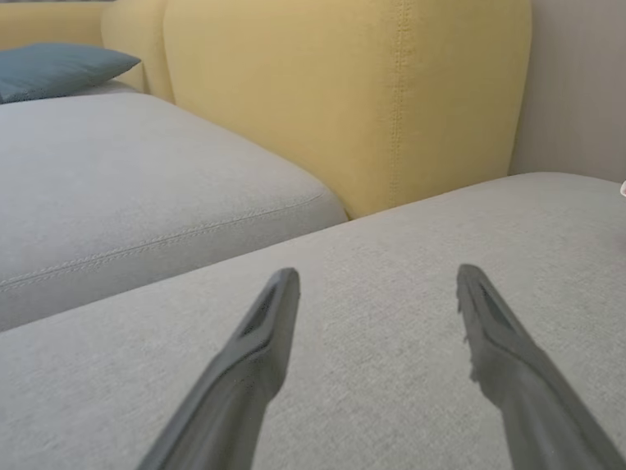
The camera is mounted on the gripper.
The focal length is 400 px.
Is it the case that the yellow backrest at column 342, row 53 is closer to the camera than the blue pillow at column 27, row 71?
Yes
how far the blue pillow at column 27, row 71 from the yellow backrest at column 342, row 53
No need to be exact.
119 centimeters
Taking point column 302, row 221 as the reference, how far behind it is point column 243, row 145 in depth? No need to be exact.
20 centimeters
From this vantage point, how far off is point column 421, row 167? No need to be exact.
57 centimeters
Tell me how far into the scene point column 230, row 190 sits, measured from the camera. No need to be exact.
55 centimeters
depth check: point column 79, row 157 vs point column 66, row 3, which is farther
Point column 66, row 3
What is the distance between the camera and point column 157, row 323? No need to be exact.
27 centimeters
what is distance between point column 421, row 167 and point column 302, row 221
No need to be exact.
19 centimeters
